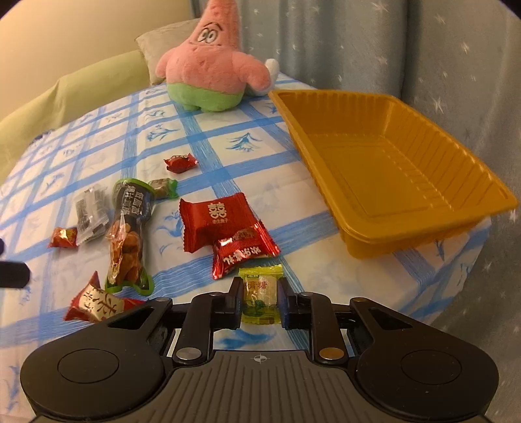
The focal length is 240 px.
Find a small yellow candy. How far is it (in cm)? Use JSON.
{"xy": [260, 299], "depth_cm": 13.1}
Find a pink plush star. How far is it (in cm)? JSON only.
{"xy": [208, 71], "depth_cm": 33.8}
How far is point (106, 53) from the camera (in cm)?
101.7
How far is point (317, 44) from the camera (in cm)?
52.8
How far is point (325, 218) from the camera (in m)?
0.220
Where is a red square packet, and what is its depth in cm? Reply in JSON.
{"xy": [213, 221], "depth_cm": 18.8}
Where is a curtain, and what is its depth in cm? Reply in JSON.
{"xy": [358, 39], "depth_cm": 32.7}
